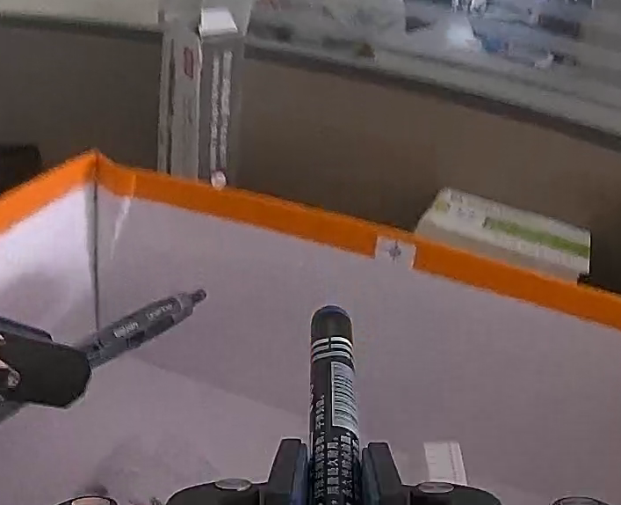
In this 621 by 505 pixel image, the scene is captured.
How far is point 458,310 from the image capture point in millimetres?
244

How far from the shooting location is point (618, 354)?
0.23m

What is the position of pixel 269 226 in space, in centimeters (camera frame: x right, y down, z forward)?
(-1.6, -1.0, 26.0)

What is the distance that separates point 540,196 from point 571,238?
3.2 cm

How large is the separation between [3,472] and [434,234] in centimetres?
24.2

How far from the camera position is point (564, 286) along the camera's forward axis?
22.6 centimetres

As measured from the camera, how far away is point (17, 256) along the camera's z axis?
252 millimetres

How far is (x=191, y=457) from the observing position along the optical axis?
26.9 centimetres

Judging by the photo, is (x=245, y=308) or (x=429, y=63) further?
(x=429, y=63)

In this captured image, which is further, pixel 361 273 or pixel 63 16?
pixel 63 16

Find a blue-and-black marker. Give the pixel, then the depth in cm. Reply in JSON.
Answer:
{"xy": [331, 384], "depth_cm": 15.9}

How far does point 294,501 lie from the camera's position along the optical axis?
99mm

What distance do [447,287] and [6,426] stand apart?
0.658 feet

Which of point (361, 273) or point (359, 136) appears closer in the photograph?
point (361, 273)

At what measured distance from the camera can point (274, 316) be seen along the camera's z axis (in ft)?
0.91

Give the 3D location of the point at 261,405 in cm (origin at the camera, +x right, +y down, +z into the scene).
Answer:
(-2.3, 7.1, 30.2)

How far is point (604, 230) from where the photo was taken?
1.161 ft

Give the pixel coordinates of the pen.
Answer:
[146,318]

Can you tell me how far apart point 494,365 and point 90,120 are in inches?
14.04
